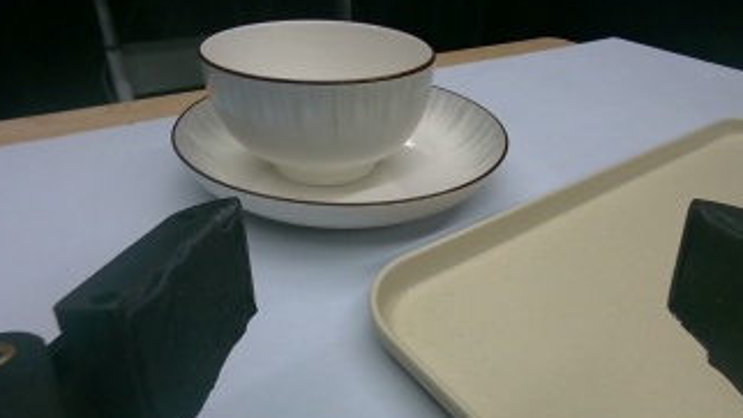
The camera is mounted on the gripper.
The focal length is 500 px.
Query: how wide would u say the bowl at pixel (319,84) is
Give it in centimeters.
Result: Approximately 10.0 cm.
